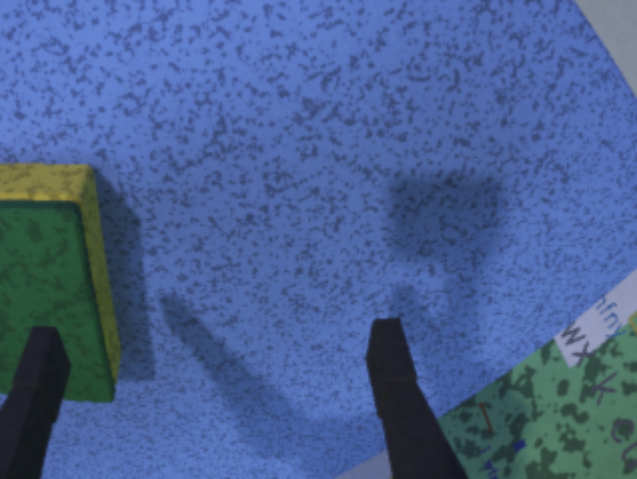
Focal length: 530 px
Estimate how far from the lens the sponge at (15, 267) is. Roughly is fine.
Looks like 13 centimeters.
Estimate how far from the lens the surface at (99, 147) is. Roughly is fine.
Looks like 14 centimeters.
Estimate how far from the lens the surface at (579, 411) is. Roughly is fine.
Looks like 21 centimeters.
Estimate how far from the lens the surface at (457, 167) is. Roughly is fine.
Looks like 16 centimeters.
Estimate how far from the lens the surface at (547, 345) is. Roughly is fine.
Looks like 24 centimeters.
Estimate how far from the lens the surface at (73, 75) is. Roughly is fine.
Looks like 12 centimeters.
